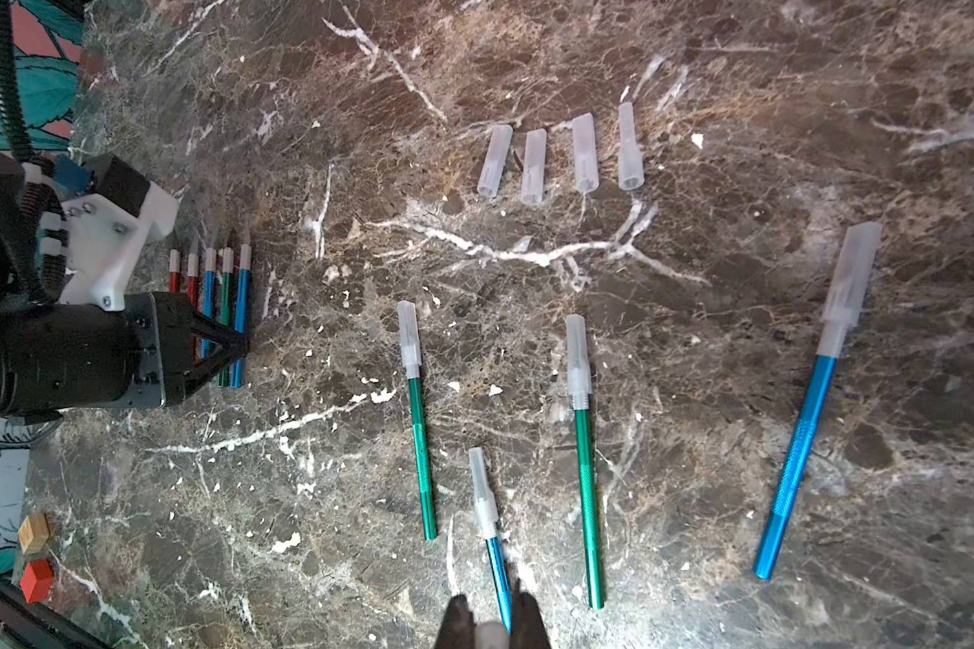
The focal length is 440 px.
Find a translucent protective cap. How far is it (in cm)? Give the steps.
Location: (407, 316)
Edges: (406, 301), (413, 378)
Span in pixels = sqrt((413 - 406)**2 + (378 - 301)**2) = 77 px
True span ~ 4.8 cm
Distance from the camera = focal length * true span / span in pixels = 440 * 4.8 / 77 = 27.4 cm
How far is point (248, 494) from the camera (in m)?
0.353
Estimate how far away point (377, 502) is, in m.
0.294
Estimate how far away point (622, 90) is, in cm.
24.4
